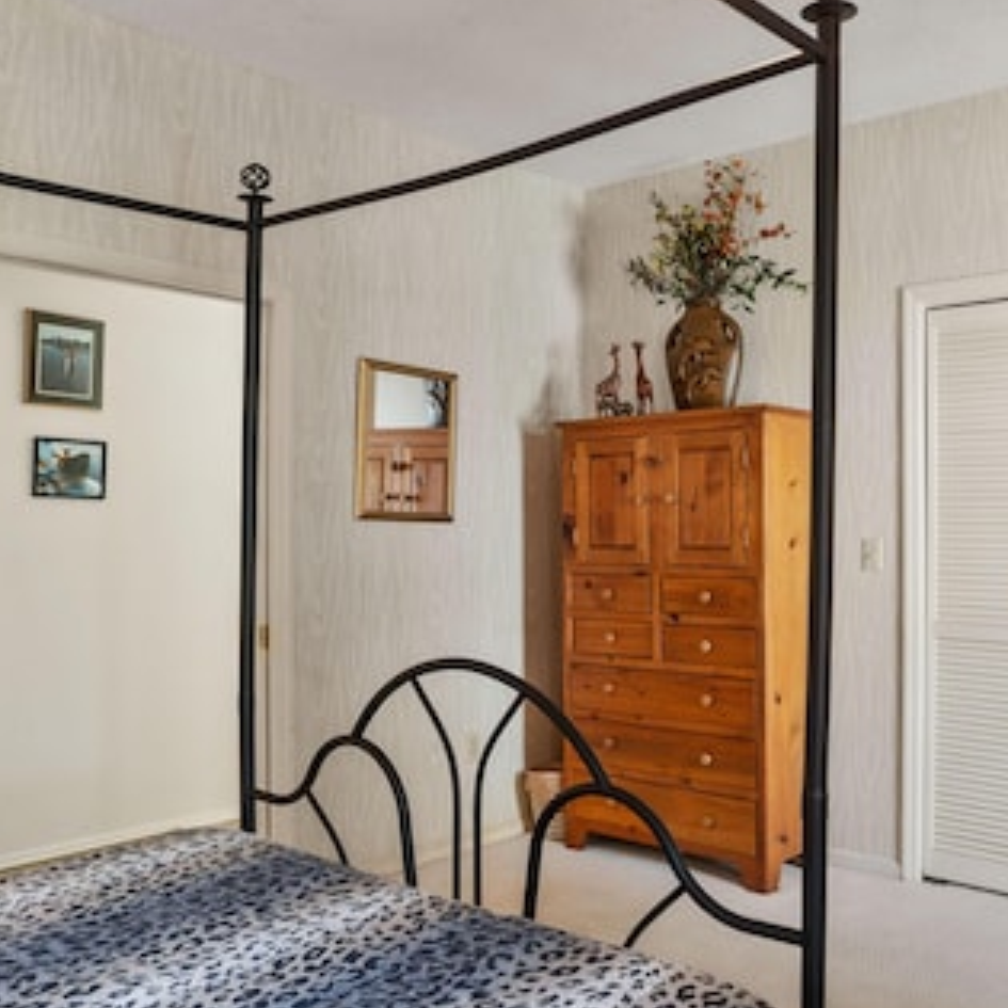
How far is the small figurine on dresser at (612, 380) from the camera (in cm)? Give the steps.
Endpoints: (612, 343), (623, 416)
Actual span ≈ 27.9 cm
Span in the image = sqrt((623 - 612)^2 + (416 - 343)^2) = 74 px
Focal length ≈ 1070 px
Distance = focal length * actual span / span in the image = 1070 * 27.9 / 74 = 403.4 cm
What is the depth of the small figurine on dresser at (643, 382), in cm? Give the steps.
Endpoints: (640, 340), (645, 415)
Actual span ≈ 28.2 cm
Span in the image = sqrt((645 - 640)^2 + (415 - 340)^2) = 75 px
Distance = focal length * actual span / span in the image = 1070 * 28.2 / 75 = 402.3 cm
